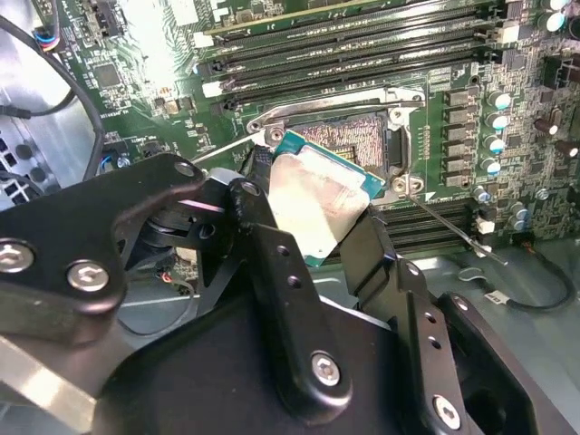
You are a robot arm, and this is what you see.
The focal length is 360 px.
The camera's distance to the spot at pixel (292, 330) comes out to 7 cm.
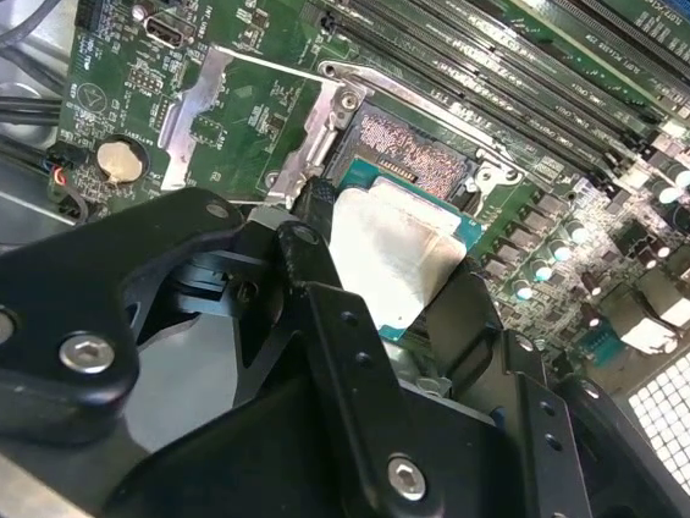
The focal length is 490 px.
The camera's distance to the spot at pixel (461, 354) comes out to 13 cm.
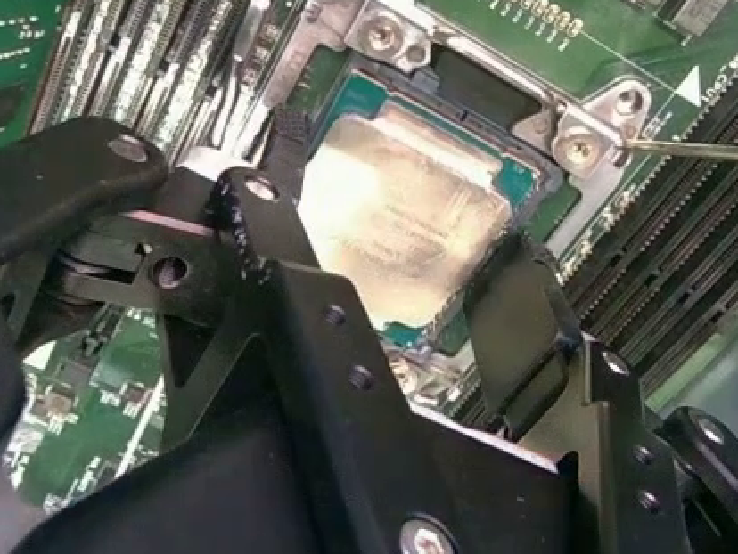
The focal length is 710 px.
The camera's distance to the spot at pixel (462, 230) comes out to 15 cm.
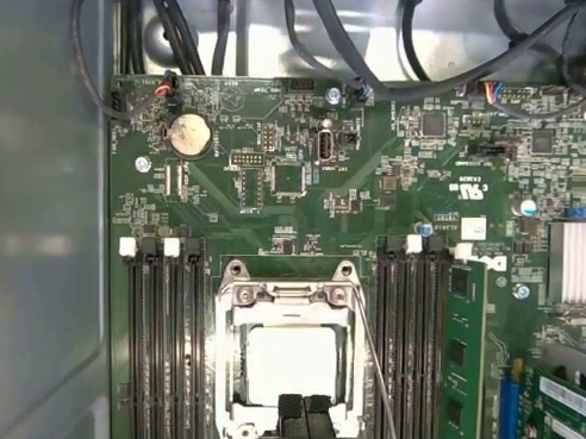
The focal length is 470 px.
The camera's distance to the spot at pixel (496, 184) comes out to 25 cm.
